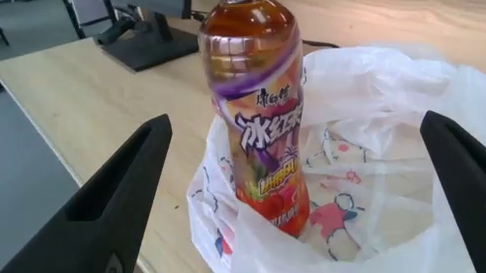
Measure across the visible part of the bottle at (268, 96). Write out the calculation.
Actual span: about 5.8 cm
Edges: (212, 100), (302, 95)
Apparent span = sqrt((302 - 212)^2 + (100 - 95)^2) = 90 px
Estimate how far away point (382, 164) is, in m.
0.347
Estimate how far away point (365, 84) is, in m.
0.391
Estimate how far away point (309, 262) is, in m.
0.192
